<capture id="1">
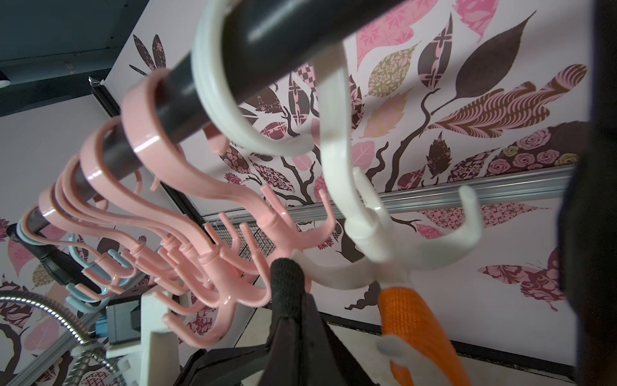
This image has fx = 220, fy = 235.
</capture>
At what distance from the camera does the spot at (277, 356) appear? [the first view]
6.4 cm

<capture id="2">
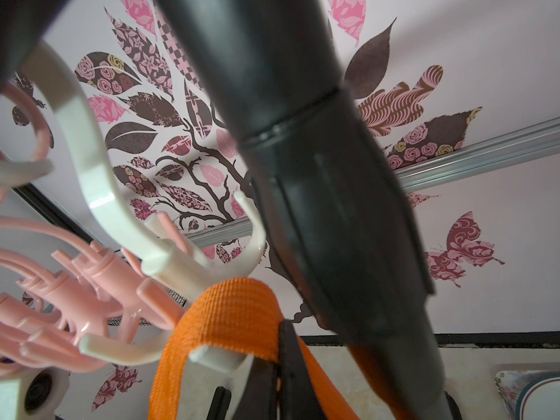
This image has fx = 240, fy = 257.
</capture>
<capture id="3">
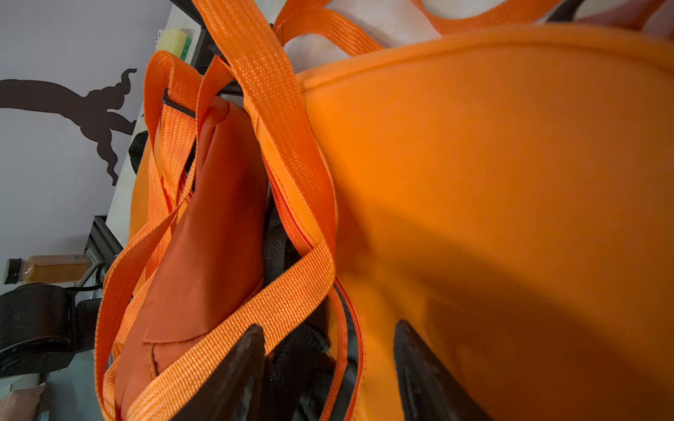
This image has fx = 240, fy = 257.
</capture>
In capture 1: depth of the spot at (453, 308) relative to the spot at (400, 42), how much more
22.1 cm

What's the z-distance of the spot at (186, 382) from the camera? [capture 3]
10.2 cm

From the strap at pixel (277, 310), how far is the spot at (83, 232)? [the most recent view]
70.5 cm

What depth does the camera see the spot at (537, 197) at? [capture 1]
32.5 cm

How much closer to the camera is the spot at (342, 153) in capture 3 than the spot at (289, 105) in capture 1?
33.2 cm

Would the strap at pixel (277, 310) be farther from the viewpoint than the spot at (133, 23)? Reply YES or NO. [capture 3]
NO

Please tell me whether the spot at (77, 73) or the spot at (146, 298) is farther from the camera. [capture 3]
the spot at (77, 73)

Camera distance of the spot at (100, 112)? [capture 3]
51.3 cm

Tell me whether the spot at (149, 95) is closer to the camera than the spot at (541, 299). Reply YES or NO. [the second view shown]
YES

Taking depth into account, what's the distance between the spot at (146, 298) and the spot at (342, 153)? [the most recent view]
12.9 cm

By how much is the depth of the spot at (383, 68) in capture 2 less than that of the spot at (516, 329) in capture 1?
15.2 cm

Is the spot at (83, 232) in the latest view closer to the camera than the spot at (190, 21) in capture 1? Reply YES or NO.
NO

